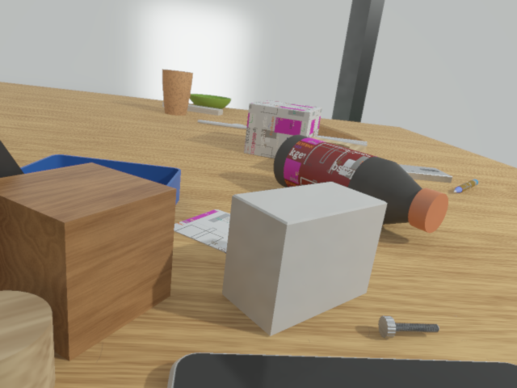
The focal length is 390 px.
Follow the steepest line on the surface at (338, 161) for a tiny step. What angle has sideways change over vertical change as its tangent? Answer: 45°
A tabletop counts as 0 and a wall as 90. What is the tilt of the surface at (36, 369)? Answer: 90°
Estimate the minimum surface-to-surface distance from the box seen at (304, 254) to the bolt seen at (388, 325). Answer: 2.1 centimeters
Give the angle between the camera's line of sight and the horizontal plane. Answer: 18°
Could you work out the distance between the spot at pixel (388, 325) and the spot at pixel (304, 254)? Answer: 5.1 centimeters
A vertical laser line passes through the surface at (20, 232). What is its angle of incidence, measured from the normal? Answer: 90°
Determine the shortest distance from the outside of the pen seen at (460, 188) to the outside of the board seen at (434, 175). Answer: 1.8 centimeters
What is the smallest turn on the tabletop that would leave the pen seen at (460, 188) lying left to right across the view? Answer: 47°
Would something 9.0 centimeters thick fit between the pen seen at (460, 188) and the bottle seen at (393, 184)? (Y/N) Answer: Y
